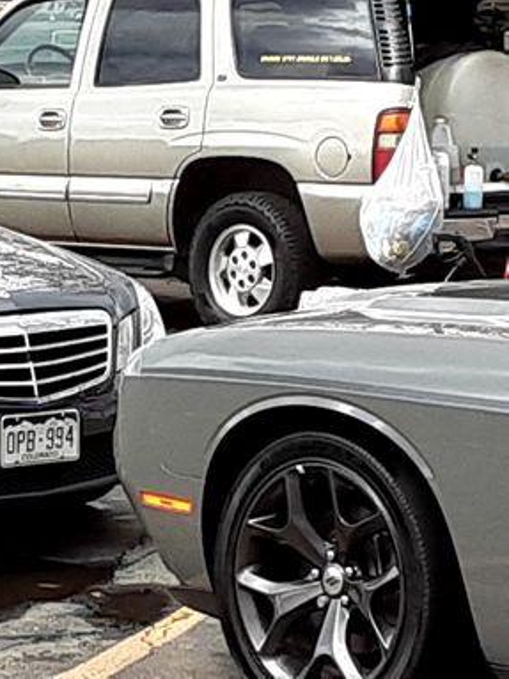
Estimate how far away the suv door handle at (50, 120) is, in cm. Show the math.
Endpoints: (37, 120), (65, 120)
Actual size ≈ 16.2 cm
Size in the image = 65 − 37 = 28 px
Focal length ≈ 1900 px
Depth = focal length × actual size / size in the image = 1900 × 16.2 / 28 = 1099.3 cm
